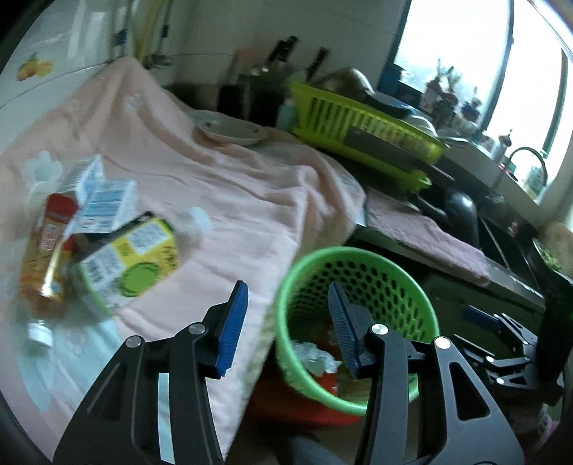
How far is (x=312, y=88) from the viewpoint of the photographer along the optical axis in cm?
43.5

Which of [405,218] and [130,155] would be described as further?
[405,218]

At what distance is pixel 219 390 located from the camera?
0.147m

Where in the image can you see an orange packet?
[43, 250]

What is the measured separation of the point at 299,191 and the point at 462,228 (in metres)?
0.501

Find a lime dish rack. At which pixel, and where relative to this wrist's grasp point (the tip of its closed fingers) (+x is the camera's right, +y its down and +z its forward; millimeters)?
(365, 125), offset (182, -285, 329)

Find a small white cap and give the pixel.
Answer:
[39,334]

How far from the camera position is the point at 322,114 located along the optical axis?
0.471 m

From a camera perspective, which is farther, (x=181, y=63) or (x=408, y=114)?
(x=181, y=63)

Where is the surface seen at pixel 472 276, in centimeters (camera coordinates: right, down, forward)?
(41.7, 10.3, 36.3)

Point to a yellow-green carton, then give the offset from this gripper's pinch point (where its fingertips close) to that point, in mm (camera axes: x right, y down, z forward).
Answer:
(132, 258), offset (-139, -10, 30)

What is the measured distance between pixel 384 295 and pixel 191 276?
0.339 metres

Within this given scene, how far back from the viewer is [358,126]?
0.466m

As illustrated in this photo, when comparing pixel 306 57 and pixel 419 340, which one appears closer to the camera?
pixel 419 340

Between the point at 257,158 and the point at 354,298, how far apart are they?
0.349m

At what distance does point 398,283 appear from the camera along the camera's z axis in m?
0.359

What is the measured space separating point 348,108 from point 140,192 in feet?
1.516

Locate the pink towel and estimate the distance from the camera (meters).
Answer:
[214,178], 0.360 meters

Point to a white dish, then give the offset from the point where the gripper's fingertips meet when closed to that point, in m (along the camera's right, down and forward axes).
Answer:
(233, 130), offset (-0.146, -0.303, 0.404)

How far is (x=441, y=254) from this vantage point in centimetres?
37.0

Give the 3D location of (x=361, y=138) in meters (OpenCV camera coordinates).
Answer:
(0.175, -0.220, 0.476)

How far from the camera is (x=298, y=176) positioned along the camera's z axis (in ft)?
1.219

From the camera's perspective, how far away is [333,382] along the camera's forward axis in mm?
341
